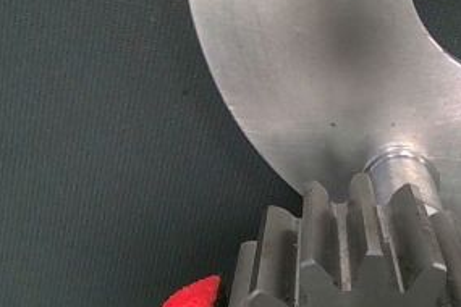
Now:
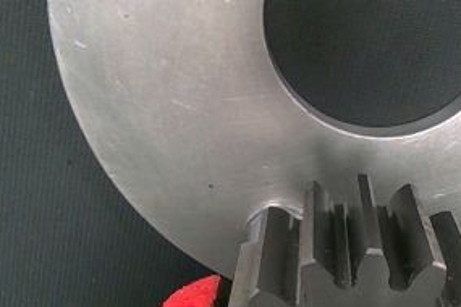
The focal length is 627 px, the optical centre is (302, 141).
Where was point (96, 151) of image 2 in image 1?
[217, 81]
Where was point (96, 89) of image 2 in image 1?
[224, 15]
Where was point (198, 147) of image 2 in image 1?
[323, 83]
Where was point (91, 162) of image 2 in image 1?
[208, 94]
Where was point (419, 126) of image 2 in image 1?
out of view
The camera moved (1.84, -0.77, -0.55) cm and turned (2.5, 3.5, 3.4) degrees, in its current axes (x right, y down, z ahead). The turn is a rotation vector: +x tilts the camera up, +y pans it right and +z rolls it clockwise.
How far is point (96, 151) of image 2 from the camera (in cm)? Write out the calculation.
In image 1: (217, 81)
Lens distortion: small
Corrected for the turn = (217, 81) rotated by (-2.5, -3.5, -3.4) degrees = (175, 114)
Shift in x = 175 − 96 = 79 px
Pixels from centre = 175 − 302 = -127 px
Depth = (focal length × move right − pixels from centre × move ahead) ÷ shift = (627 × 1.84 − (-127) × (-0.55)) ÷ 79 = (1153.68 − 69.85) ÷ 79 = 1083.83 ÷ 79 = 13.7 cm
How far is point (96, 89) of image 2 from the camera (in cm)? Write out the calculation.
In image 1: (224, 15)
Lens distortion: small
Corrected for the turn = (224, 15) rotated by (-2.5, -3.5, -3.4) degrees = (179, 48)
Shift in x = 179 − 96 = 83 px
Pixels from centre = 179 − 302 = -123 px
Depth = (focal length × move right − pixels from centre × move ahead) ÷ shift = (627 × 1.84 − (-123) × (-0.55)) ÷ 83 = (1153.68 − 67.65) ÷ 83 = 1086.03 ÷ 83 = 13.1 cm
